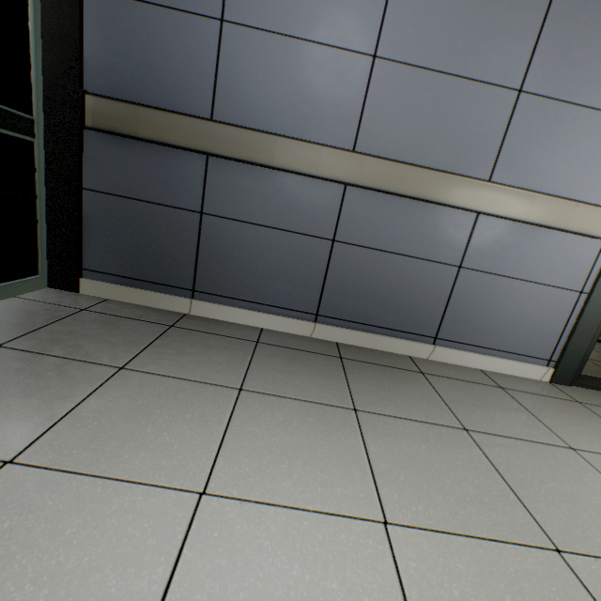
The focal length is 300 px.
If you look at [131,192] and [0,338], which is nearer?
[0,338]

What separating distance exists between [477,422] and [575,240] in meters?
1.34

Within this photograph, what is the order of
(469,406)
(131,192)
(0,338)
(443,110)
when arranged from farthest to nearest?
(131,192)
(443,110)
(469,406)
(0,338)

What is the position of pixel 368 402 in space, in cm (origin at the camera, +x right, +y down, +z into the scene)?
(31, 47, 138)

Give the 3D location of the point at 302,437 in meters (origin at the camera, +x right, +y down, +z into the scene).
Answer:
(0.01, 0.49, 1.08)

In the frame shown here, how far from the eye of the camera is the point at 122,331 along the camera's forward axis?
61.1 inches

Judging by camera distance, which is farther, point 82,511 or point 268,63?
point 268,63

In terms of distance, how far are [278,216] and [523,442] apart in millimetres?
1661

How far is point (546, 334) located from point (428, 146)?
146cm

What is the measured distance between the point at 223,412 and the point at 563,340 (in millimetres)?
2247

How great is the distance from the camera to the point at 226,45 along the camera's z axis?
1583 mm

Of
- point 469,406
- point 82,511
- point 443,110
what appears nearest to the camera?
point 82,511

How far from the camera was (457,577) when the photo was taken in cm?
72

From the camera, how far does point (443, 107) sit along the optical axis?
1.65m

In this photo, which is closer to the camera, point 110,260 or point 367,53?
point 367,53

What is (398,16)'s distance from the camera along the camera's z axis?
5.07 ft

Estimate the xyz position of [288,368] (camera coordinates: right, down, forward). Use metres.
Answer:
(-0.06, 0.35, 1.53)

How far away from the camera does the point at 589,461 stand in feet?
4.20

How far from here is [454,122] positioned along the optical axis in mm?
1674

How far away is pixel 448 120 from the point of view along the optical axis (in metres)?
1.67

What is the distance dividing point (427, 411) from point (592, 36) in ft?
6.94

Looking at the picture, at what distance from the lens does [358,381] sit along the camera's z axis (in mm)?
1545

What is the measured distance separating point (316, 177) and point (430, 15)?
975mm
